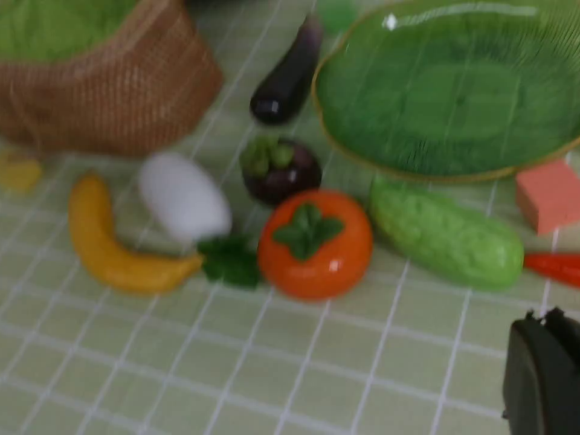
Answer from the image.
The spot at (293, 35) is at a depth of 0.616 m.
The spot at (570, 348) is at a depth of 0.092 m.
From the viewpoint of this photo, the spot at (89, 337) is 0.449 m away.
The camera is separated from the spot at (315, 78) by 0.495 m.
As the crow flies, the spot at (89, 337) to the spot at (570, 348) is 0.420 m.
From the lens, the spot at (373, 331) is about 0.377 m away.
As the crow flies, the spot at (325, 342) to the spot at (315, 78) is 0.241 m.
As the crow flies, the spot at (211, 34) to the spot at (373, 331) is 0.441 m.
